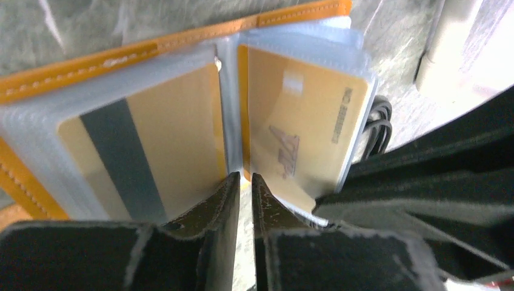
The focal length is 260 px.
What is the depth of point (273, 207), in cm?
9.3
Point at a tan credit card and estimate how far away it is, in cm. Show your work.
Pixel: (145, 145)
Edges: (87, 182), (222, 128)
Size in pixels = sqrt((222 - 87)^2 + (182 - 128)^2) = 145 px
True size ≈ 5.2 cm
Depth = focal length * true size / size in pixels = 260 * 5.2 / 145 = 9.3 cm
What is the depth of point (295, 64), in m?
0.098
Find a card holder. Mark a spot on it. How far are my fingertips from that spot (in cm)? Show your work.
Where the fingertips would meet: pixel (245, 177), depth ≈ 14.9 cm
Card holder: pixel (129, 140), depth ≈ 8.2 cm
Forward = object depth - fingertip depth = 8.2 - 14.9 = -6.7 cm
Right of the fingertips ≈ -3.4 cm
Down from the fingertips ≈ -1.9 cm
Straight-line distance = sqrt(forward^2 + right^2 + down^2) = sqrt((-6.7)^2 + (-3.4)^2 + (-1.9)^2) = 7.7 cm
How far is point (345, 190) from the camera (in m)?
0.126
